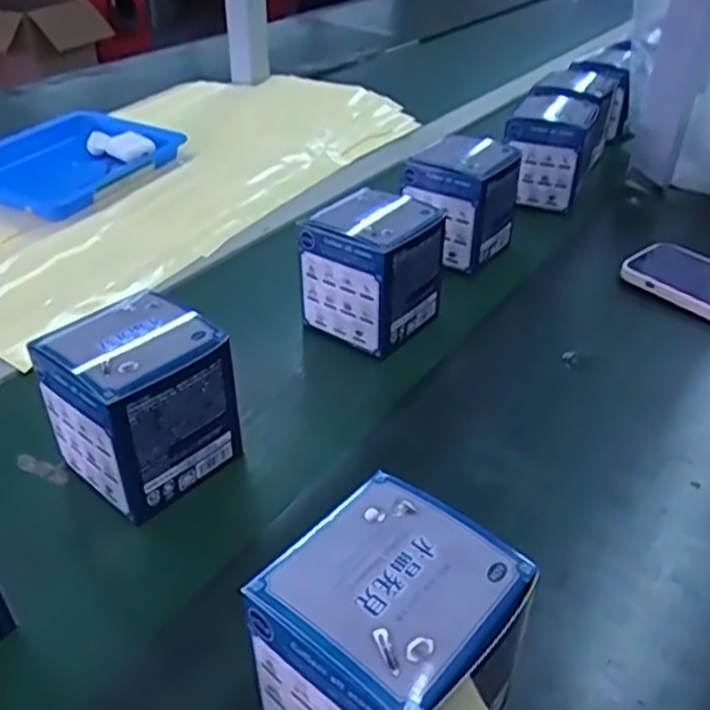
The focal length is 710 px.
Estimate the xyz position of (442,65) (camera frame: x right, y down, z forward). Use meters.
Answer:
(0.162, -0.534, 1.317)

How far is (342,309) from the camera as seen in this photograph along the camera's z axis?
535 millimetres

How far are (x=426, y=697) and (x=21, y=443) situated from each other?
38.4 cm

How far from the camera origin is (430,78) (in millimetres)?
1332

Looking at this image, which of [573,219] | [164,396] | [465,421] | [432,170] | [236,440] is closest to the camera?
[164,396]

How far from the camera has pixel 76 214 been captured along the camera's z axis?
2.333ft

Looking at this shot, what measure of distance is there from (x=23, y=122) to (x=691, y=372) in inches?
39.36

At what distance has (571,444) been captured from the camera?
459 mm

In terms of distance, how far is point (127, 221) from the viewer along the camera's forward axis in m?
0.70

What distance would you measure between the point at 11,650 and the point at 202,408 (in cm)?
15.2

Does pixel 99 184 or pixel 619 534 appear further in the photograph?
pixel 99 184

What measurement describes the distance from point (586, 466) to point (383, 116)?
0.70 m

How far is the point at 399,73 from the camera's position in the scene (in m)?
1.33

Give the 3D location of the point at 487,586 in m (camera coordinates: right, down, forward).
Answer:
(0.049, 0.085, 0.261)

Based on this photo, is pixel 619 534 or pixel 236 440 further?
pixel 236 440

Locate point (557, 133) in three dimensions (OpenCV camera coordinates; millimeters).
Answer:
(199, -218, 700)

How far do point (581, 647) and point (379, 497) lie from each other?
140 mm

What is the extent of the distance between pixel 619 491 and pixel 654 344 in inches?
6.41

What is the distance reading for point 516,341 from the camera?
0.58 m

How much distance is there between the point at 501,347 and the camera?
0.57 m

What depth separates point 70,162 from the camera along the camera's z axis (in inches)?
31.86

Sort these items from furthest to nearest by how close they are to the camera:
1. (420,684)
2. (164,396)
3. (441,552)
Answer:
(164,396), (441,552), (420,684)

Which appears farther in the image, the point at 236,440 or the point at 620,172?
the point at 620,172
